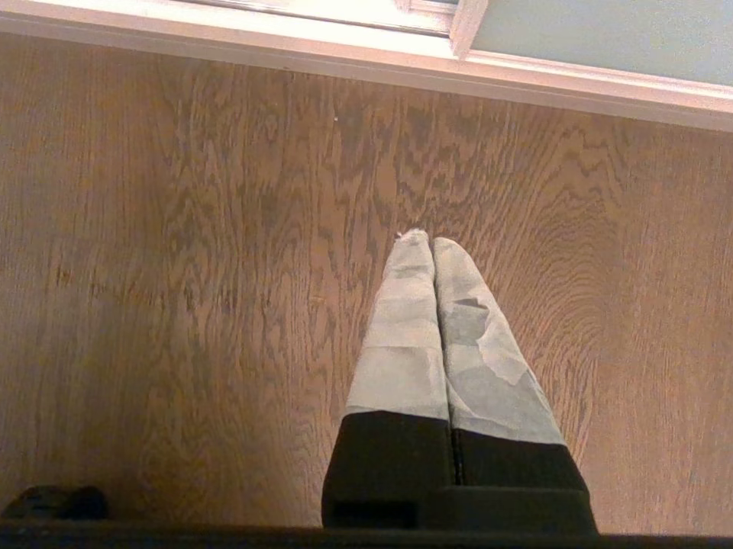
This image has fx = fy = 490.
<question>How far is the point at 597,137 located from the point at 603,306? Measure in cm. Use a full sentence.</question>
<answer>The vector from the point at 597,137 to the point at 603,306 has a length of 19.1 centimetres.</answer>
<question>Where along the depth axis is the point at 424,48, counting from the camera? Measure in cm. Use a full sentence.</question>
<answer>The depth of the point at 424,48 is 47.7 centimetres.</answer>
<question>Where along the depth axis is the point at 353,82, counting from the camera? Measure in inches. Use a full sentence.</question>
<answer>Seen from the camera, the point at 353,82 lies at a depth of 21.4 inches.</answer>
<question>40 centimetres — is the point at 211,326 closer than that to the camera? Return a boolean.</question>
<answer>false</answer>
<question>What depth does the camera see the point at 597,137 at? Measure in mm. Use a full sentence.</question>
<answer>The point at 597,137 appears at a camera distance of 543 millimetres.</answer>
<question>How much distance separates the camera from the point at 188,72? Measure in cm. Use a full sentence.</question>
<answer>The distance between the lens and the point at 188,72 is 54.7 centimetres.</answer>
